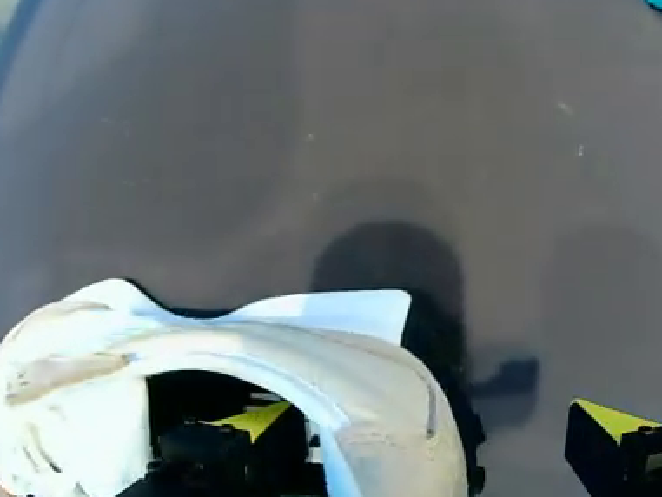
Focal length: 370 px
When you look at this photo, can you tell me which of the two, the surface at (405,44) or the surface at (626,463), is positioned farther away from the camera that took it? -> the surface at (405,44)
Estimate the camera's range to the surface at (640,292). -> about 5.5 inches
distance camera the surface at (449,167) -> about 6.3 inches
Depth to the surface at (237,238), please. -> about 6.9 inches
